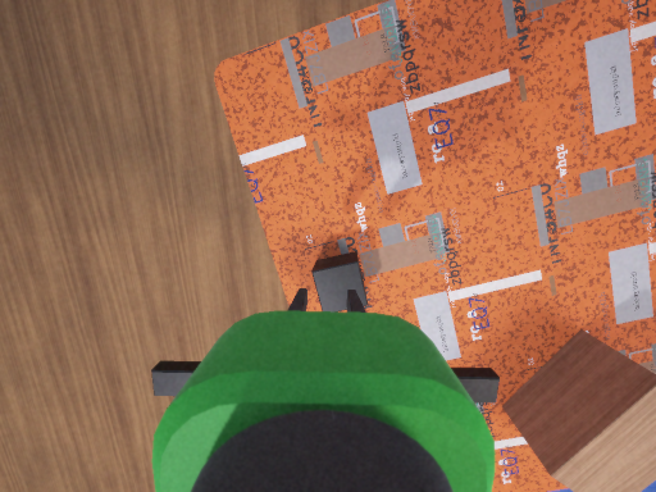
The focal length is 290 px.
How far should you strafe to line up with the block at (x=590, y=418)? Report lengths in cm. right by 17.5 centimetres
How far ahead along the tool axis is the block at (x=590, y=418) from the TCP? Report lengths in cm. approximately 0.7 centimetres
Does the robot need to move its hand up or down, as its camera sees things, to point at the block at (x=590, y=418)? down
I want to know the distance between the gripper fingertips and the cube at (x=337, y=281). Report lengths in cm. approximately 3.7 centimetres
How far away along the pointing direction is the spot at pixel (x=523, y=433) from the gripper fingertips? Report lengths in cm. approximately 3.1 centimetres
How far apart sideways are the gripper tips and the spot at pixel (x=523, y=433), and in what direction? Report lengths in cm. right by 15.1 centimetres
